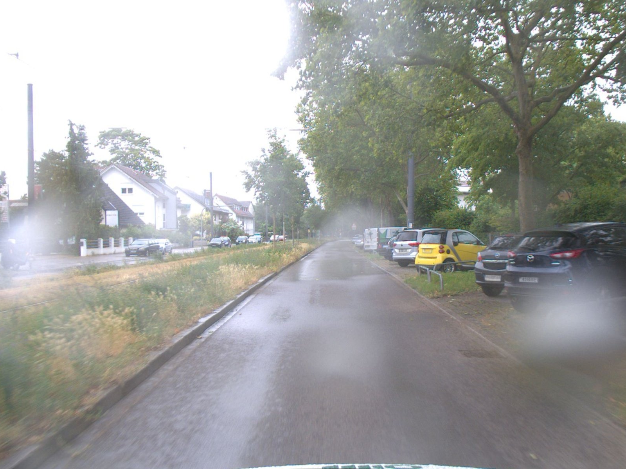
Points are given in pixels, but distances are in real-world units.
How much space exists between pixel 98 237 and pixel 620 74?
49993 millimetres

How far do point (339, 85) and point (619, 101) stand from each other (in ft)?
35.0

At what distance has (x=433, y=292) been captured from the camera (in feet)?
48.7

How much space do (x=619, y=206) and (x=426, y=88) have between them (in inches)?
293

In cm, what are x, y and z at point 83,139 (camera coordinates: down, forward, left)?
(-824, 5843, 2090)

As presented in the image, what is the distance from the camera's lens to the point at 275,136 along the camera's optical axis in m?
33.9

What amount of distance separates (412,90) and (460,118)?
289 centimetres

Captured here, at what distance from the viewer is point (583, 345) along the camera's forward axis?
7847 millimetres

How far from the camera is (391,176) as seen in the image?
45723 mm

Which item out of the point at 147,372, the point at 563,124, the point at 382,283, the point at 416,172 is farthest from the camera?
the point at 416,172

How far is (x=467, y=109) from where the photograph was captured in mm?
25052

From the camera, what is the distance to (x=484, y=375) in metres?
6.68

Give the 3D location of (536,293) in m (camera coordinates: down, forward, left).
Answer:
(0.94, 10.40, -3.72)

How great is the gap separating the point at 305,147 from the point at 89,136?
2296 centimetres

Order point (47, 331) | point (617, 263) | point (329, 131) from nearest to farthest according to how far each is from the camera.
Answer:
point (47, 331)
point (617, 263)
point (329, 131)

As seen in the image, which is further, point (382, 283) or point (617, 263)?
point (382, 283)

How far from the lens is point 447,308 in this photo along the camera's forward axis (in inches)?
492

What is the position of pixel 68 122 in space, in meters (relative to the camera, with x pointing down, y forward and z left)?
(-9.03, 54.20, 20.65)

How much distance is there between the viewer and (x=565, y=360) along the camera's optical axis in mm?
6875

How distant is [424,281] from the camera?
1720 cm

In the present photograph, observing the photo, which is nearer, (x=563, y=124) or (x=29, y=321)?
(x=29, y=321)

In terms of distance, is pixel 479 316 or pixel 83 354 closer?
pixel 83 354

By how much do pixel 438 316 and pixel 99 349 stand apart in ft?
20.9
